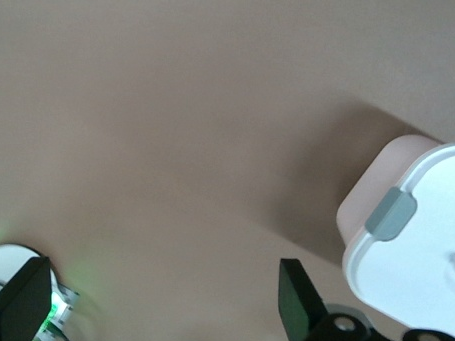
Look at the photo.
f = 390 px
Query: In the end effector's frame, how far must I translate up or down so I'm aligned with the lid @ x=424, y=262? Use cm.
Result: Down: 12.7 cm
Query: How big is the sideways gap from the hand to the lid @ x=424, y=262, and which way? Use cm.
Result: Right: 30.3 cm
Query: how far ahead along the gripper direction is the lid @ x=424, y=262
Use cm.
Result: 30.4 cm
